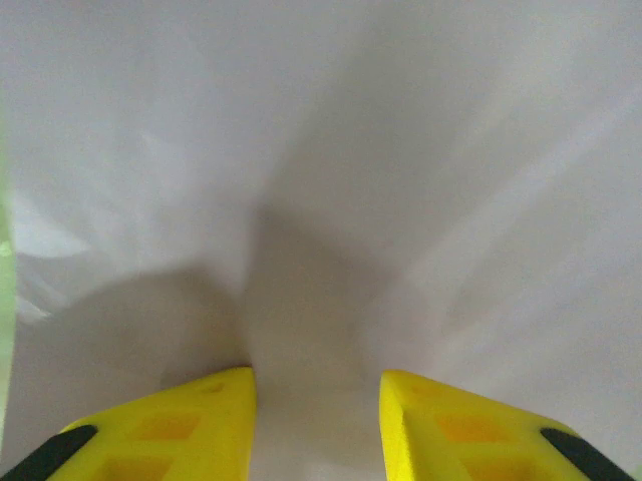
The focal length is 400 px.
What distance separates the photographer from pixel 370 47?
0.238ft

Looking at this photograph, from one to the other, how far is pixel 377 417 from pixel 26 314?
0.097 meters

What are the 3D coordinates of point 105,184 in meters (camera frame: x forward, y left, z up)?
(0.067, 0.036, 0.010)

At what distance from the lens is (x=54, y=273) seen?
0.233 feet

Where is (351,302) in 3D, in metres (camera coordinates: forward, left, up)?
(0.100, -0.009, -0.015)

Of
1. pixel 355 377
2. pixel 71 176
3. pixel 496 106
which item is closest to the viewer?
pixel 71 176

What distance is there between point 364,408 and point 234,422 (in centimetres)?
5.6

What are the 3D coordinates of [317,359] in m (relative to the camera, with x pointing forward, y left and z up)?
(0.105, -0.001, -0.031)

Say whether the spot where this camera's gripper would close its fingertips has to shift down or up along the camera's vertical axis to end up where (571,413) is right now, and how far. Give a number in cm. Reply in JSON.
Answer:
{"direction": "down", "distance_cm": 2.9}

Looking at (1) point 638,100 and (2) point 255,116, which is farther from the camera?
(1) point 638,100

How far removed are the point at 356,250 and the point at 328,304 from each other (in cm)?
1.5

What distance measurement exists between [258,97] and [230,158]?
1.2 cm

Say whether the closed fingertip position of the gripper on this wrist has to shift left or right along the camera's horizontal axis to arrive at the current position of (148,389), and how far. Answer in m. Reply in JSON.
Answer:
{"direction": "left", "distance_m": 0.039}

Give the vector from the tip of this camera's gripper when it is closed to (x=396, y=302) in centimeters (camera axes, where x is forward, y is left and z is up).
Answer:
(1.0, -2.1, 1.9)

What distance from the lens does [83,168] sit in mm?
65

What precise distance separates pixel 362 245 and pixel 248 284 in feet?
0.092

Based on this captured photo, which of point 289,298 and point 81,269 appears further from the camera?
point 289,298

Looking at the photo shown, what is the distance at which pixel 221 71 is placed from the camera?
0.066 metres

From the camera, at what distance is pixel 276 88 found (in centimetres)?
7.0

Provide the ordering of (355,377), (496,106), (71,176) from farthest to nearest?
1. (355,377)
2. (496,106)
3. (71,176)

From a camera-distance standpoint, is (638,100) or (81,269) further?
(638,100)

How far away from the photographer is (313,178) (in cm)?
8.1

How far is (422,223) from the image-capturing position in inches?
3.77

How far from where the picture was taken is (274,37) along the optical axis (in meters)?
0.066

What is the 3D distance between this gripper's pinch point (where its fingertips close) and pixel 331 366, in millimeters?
14

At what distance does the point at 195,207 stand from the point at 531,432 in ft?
0.229

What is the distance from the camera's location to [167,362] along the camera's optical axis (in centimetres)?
8.9
